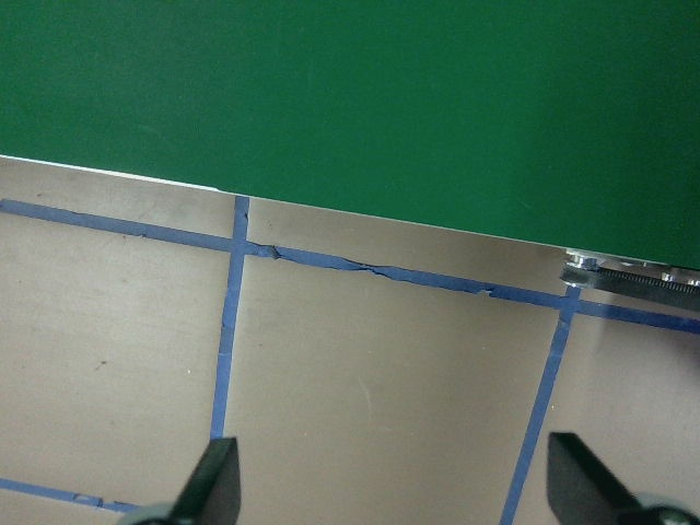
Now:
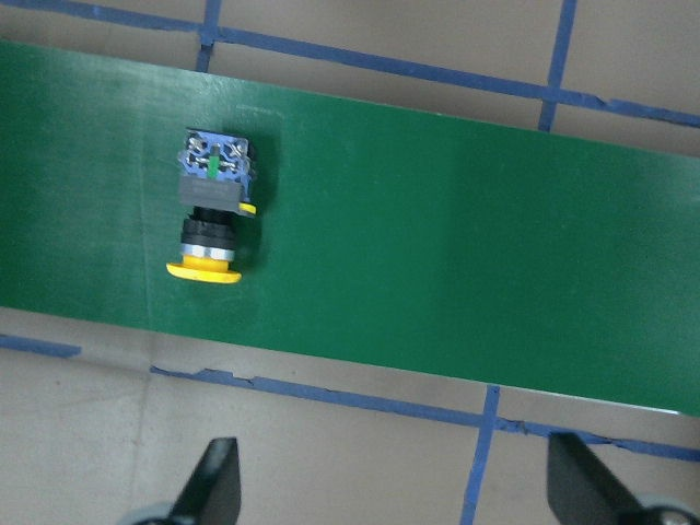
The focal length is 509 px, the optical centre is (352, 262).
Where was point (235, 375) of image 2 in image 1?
out of view
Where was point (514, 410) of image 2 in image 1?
[264, 235]
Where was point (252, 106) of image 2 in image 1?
out of view
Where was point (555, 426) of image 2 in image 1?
[308, 251]
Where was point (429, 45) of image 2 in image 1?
out of view
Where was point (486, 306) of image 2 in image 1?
[149, 94]
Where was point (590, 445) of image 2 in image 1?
[346, 272]
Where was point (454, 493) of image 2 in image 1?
[211, 318]
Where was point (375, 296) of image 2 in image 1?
[34, 86]
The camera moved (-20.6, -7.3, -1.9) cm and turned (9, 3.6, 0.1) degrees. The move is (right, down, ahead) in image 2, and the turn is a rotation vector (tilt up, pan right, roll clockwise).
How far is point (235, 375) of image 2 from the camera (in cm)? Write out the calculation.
In image 1: out of view, so can't triangulate
Depth by eye: about 37.4 cm
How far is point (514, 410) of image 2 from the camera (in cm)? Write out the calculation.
In image 1: (264, 235)
Lens distortion: small
With the camera's turn undone = (264, 235) rotated by (-9, -3.6, -0.1) degrees = (230, 316)
Shift in x = 230 - 514 = -284 px
Pixels from centre = 230 - 352 = -122 px
Depth = (focal length * move right - pixels from centre * move ahead) / shift = (509 * (-20.6) - (-122) * (-1.9)) / (-284) = (-10485.4 - 231.8) / (-284) = -10717.2 / (-284) = 37.7 cm
